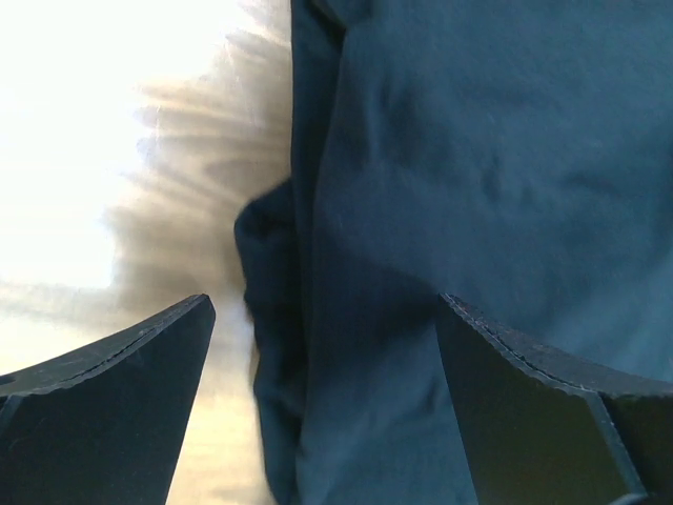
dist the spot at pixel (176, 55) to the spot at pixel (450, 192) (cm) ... 9.8
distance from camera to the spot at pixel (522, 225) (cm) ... 14.8
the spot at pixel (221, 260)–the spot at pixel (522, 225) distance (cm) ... 11.1
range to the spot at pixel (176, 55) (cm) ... 12.8
